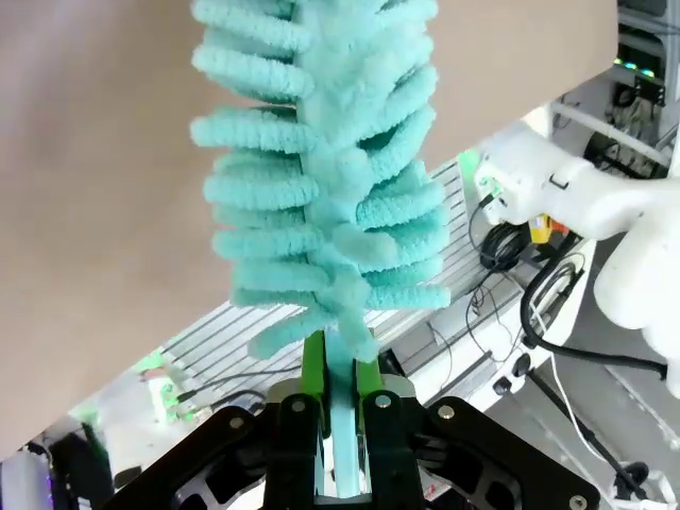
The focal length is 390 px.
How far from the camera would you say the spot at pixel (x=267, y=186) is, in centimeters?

10.0 cm

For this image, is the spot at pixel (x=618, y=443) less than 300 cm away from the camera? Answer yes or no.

Yes

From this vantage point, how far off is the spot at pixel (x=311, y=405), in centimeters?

10.5 cm

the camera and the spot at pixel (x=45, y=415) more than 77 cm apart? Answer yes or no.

No

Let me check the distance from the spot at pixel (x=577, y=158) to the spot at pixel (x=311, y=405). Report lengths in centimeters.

60.8 cm

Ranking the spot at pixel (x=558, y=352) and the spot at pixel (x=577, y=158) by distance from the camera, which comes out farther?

The spot at pixel (x=558, y=352)

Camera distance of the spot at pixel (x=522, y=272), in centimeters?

89.4 cm

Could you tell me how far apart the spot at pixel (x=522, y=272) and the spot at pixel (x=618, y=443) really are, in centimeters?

202.3 cm

